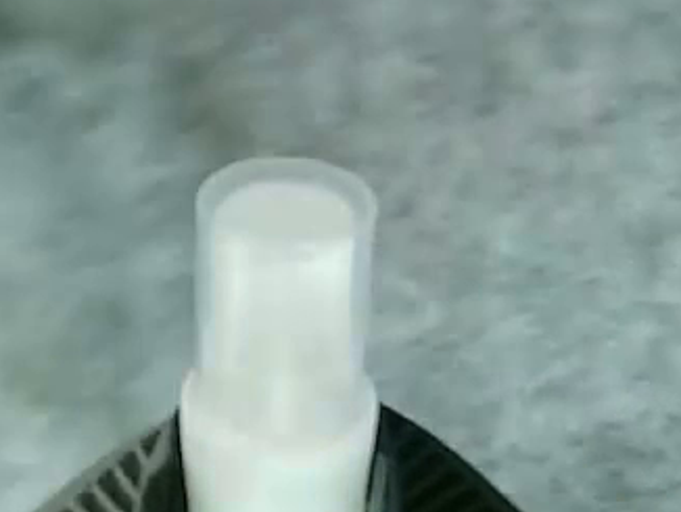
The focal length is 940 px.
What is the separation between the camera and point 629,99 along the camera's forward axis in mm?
121

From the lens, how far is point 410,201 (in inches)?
4.93

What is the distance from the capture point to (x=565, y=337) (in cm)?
13.5

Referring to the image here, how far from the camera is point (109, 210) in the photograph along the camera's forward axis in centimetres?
12.4

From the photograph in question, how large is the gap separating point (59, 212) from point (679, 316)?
0.086 metres

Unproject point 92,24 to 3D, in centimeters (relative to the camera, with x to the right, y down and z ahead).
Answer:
(-2.9, -2.7, 11.4)

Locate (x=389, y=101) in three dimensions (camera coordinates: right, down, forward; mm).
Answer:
(6, -19, 120)

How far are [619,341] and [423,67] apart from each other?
0.049 m

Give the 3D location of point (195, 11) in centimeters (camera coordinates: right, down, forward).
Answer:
(-1.7, -2.9, 11.4)

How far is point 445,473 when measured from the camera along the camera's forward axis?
11.1 cm

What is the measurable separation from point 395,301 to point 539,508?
44 mm

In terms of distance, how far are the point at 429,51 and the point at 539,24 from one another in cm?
1.3

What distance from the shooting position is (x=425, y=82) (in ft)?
0.390

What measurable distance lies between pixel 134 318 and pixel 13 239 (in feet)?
0.063

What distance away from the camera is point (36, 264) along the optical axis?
0.127 metres

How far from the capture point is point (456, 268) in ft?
0.425

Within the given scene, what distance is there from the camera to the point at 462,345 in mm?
134

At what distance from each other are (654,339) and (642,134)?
30 mm
